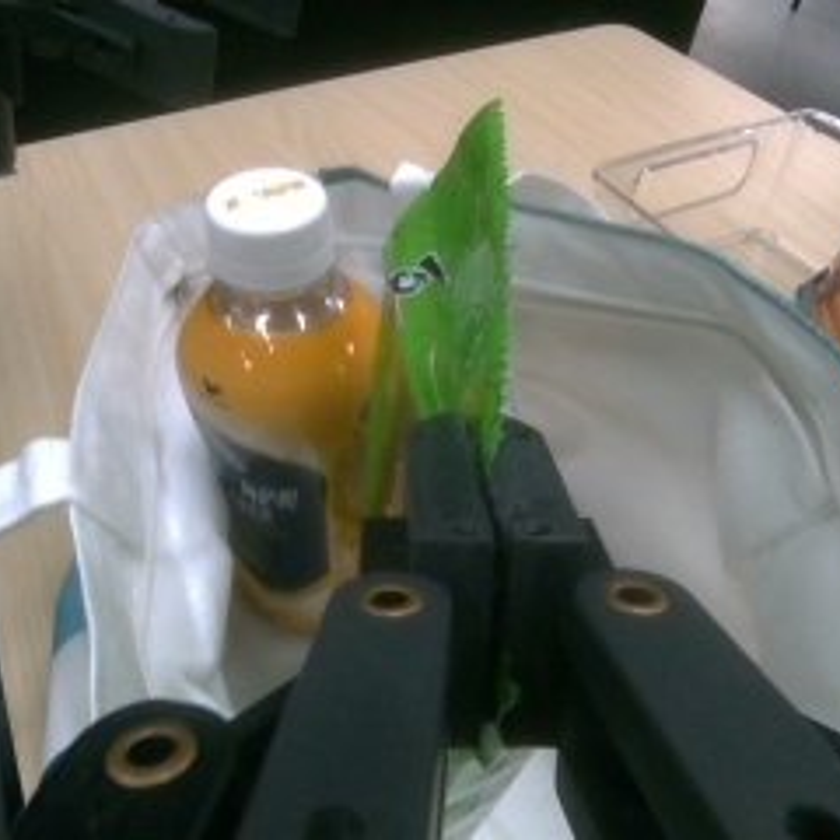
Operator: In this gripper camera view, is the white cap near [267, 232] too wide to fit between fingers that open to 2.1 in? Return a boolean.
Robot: false
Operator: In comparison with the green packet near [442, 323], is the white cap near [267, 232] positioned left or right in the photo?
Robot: left
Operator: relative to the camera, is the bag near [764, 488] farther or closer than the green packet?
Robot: farther
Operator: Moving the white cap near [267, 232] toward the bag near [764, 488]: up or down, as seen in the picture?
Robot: down
